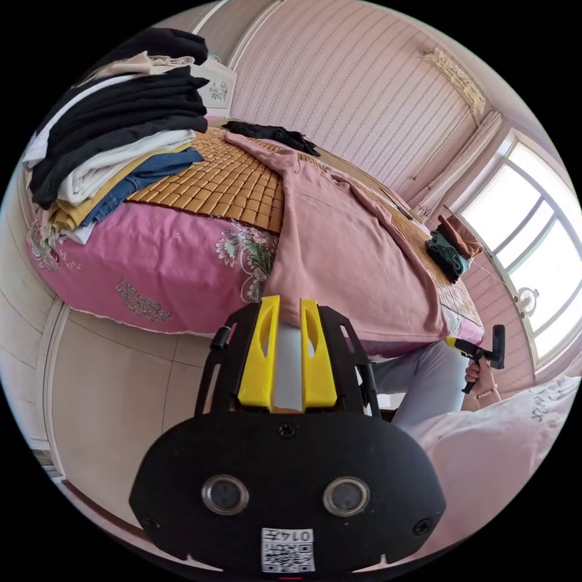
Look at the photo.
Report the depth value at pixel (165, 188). Around 25.3 centimetres.
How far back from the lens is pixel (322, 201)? Maybe 43.5 centimetres.
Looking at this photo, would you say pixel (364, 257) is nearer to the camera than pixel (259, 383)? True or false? false
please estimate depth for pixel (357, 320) About 29.6 centimetres from the camera.
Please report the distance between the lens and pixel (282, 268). Approximately 24.8 centimetres.
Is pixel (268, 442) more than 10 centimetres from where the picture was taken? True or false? false
